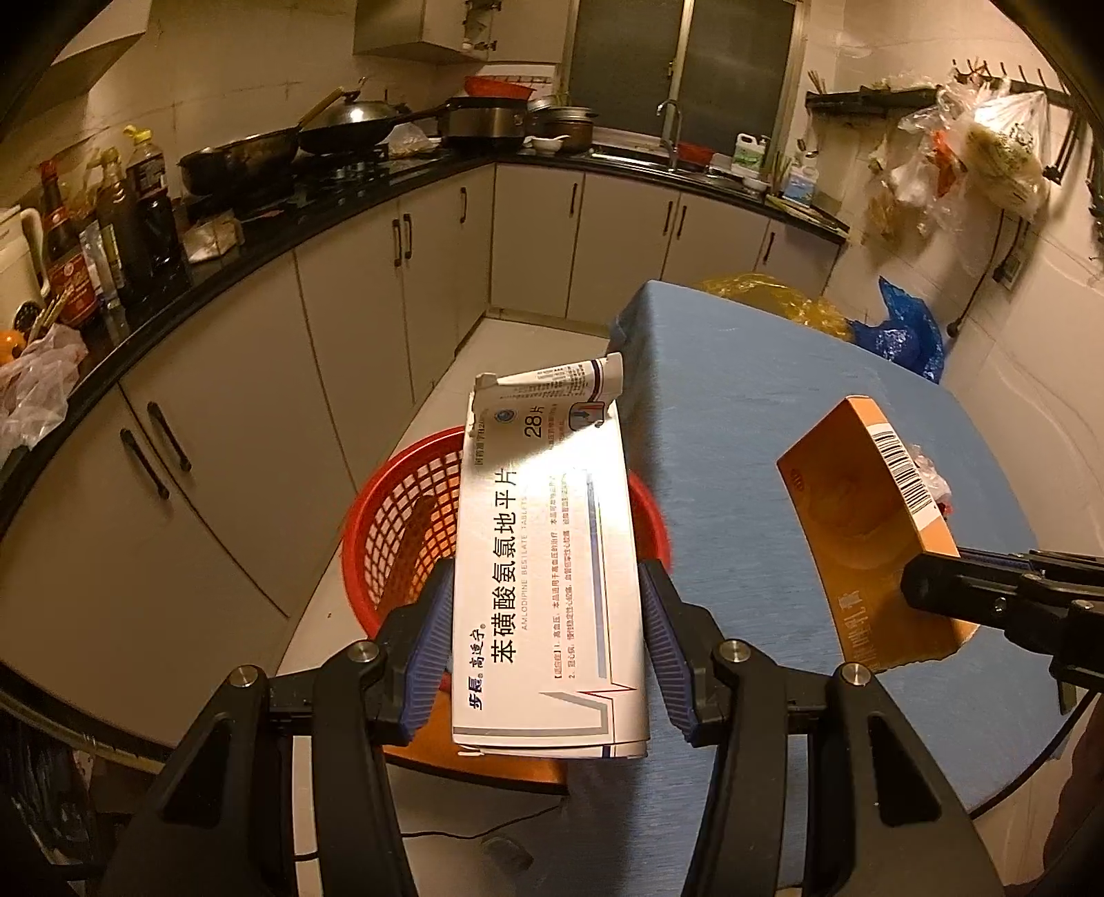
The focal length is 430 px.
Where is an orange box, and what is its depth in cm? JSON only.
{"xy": [869, 537], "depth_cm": 12.0}
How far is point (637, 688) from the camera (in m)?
0.097
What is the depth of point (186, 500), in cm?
47.2
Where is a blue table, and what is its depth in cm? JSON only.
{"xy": [744, 413], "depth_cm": 39.3}
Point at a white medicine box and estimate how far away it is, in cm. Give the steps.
Location: (552, 572)
Edge pixels: (454, 555), (638, 555)
Apparent size = 638 - 454 = 184 px
Physical size: about 5.2 cm
Distance = focal length * physical size / apparent size = 430 * 5.2 / 184 = 12.2 cm
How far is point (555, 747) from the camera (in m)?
0.089
